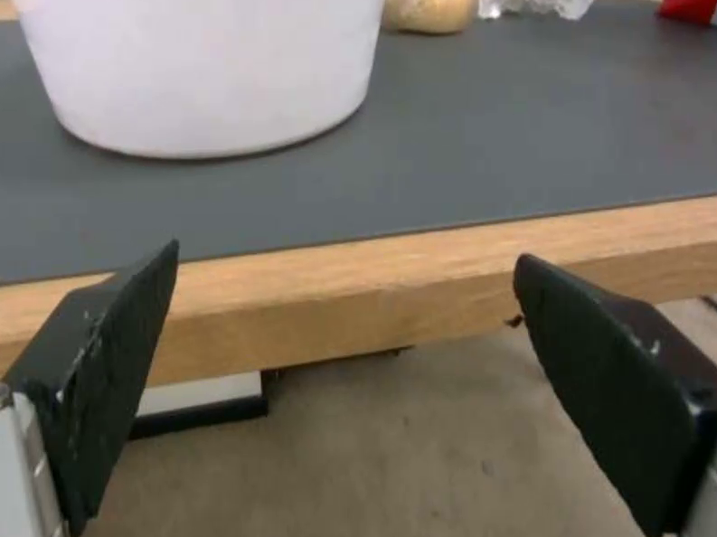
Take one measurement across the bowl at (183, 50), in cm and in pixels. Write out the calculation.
Actual size ≈ 17.1 cm
Edge pixels: (30, 50), (374, 50)
Apparent size = 374 − 30 = 344 px
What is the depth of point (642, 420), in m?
0.080
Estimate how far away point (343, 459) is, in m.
1.024
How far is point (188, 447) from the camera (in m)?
1.045
